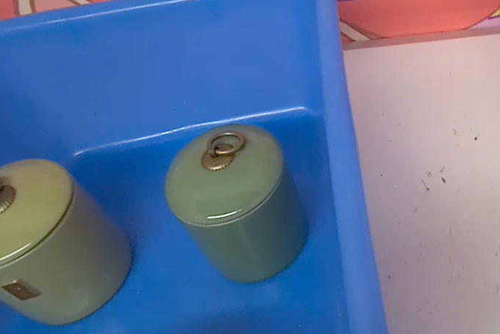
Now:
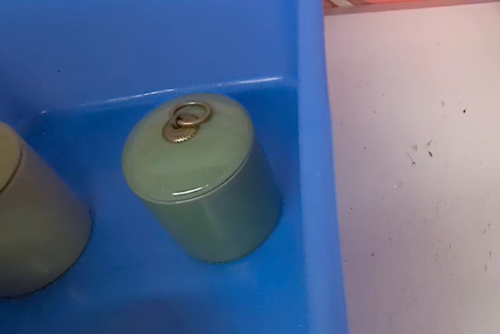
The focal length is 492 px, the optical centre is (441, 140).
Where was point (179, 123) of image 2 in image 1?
[216, 152]
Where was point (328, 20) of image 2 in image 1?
[347, 53]
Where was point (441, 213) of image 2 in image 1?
[455, 237]
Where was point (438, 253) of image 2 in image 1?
[453, 276]
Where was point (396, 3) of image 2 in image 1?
[410, 36]
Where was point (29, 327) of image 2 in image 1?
out of view
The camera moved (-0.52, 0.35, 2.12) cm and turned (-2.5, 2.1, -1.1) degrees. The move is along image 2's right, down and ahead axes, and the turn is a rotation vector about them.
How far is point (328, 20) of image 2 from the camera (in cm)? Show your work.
In image 1: (347, 53)
Lens distortion: small, but non-square pixels can throw off triangulation
Estimated depth ≈ 51.7 cm
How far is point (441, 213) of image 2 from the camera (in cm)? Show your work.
In image 1: (455, 237)
Lens distortion: small, but non-square pixels can throw off triangulation
Estimated depth ≈ 38.2 cm
